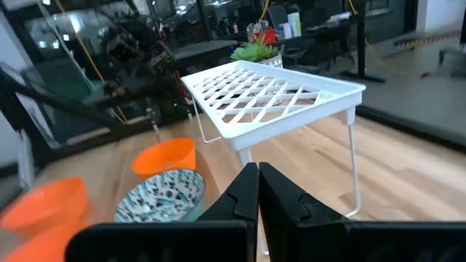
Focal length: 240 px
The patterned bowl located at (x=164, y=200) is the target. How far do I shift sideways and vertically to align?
left: 12.0 centimeters and down: 16.5 centimeters
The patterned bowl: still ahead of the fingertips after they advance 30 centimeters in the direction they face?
nope
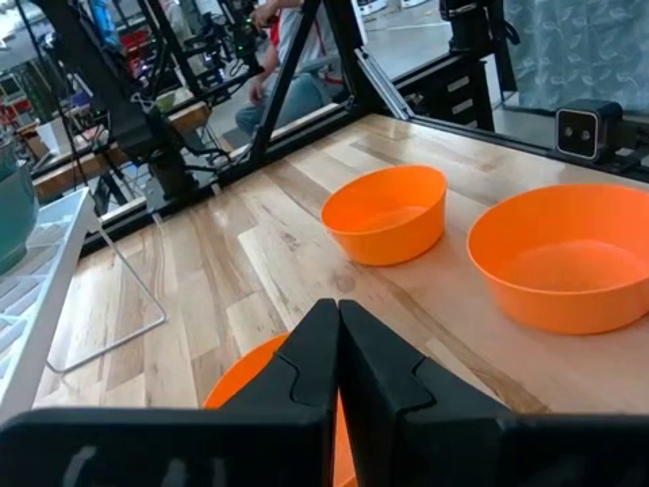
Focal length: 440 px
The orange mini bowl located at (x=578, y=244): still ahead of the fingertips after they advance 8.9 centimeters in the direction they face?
yep
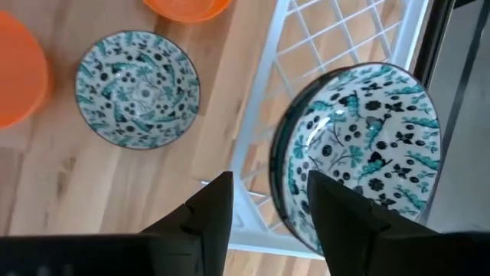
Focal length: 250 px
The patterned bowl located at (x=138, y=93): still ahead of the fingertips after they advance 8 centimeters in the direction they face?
yep
